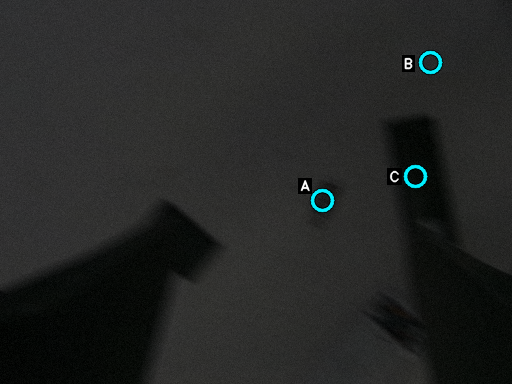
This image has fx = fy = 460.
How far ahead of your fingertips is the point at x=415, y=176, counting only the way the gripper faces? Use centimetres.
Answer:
15.7 cm.
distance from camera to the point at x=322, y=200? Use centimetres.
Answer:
37.7 cm.
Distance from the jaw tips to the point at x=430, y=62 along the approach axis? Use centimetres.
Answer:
24.8 cm.
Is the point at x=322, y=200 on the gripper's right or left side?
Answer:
Right.
